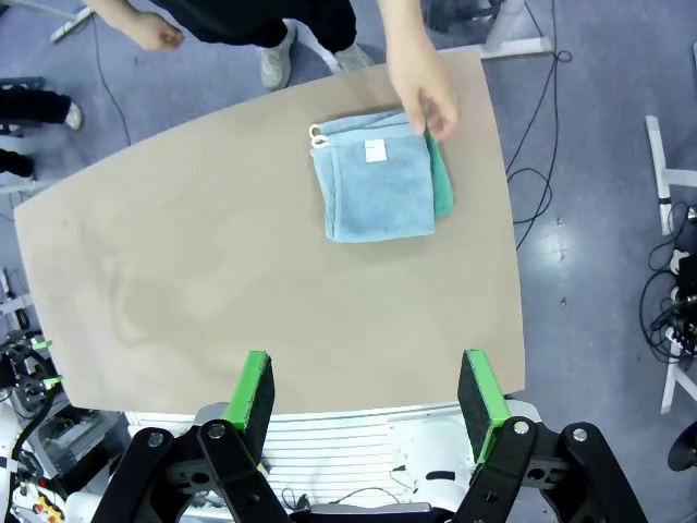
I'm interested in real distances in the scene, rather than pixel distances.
Point (x=463, y=472) and point (x=583, y=331) are 4 ft apart.
The Euclidean distance from point (x=652, y=351) to point (x=615, y=63) measures 4 ft.
Comparing point (x=222, y=369) and point (x=573, y=234), the more distant object is point (x=573, y=234).
